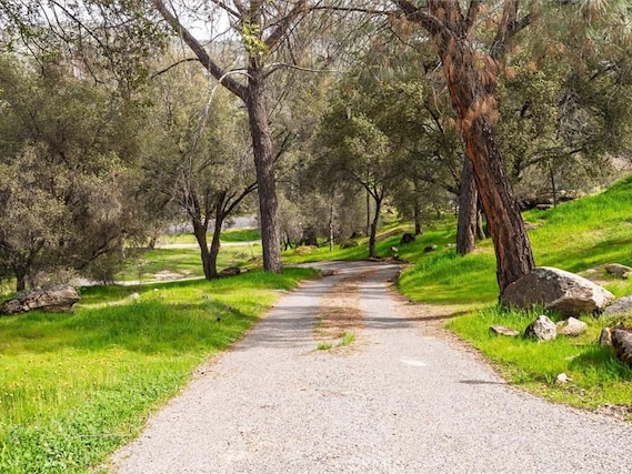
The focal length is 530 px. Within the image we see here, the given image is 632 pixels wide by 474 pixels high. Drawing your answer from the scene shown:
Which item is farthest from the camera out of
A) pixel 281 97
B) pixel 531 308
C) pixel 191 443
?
pixel 281 97

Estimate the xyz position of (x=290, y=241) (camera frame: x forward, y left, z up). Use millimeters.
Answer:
(63725, 3095, -536)

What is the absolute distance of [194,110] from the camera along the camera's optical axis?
78.8ft

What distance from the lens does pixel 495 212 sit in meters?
10.6

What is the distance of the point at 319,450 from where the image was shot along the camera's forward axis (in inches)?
167

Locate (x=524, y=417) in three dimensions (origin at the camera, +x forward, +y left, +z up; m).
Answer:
(4.88, -1.91, -1.65)

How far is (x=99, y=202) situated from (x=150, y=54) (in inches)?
478

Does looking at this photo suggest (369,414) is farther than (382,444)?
Yes

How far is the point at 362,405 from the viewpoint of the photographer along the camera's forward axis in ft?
17.6

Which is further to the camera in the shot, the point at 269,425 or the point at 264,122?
the point at 264,122

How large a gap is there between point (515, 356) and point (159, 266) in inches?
1788

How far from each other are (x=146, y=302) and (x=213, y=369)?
4.86m

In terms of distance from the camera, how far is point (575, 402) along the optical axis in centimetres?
527

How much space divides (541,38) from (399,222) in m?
45.2

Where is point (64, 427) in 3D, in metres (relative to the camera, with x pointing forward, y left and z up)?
(4.68, 2.25, -1.71)

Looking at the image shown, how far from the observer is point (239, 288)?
1637 cm

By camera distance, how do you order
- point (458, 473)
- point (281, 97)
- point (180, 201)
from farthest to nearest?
point (180, 201) > point (281, 97) > point (458, 473)

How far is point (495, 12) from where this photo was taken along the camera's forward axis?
11110mm

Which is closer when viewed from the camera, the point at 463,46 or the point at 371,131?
the point at 463,46

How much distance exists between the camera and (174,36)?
1031 cm

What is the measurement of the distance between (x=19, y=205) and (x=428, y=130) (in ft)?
60.9

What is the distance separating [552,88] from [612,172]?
387 inches

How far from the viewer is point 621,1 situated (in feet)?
31.0
